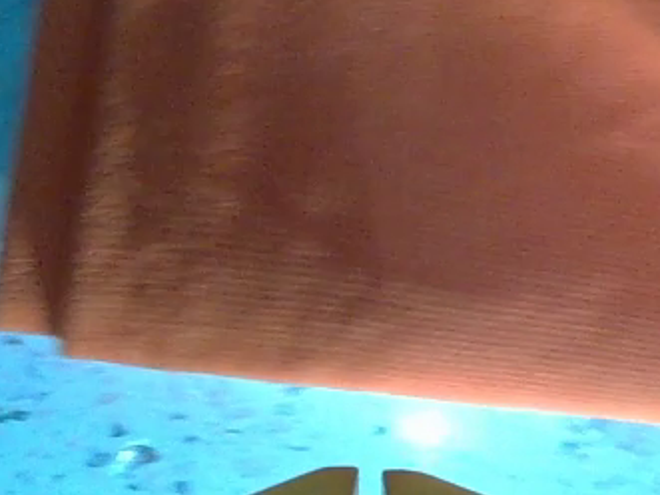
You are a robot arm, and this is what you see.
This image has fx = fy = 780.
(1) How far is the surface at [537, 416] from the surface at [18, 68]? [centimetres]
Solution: 10.3
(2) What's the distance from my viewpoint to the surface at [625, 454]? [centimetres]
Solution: 14.9
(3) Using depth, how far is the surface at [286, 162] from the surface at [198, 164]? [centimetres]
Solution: 1.2
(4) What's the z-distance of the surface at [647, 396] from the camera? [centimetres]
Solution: 13.1
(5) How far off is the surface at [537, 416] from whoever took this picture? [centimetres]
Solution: 14.1
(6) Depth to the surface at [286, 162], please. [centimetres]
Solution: 11.2
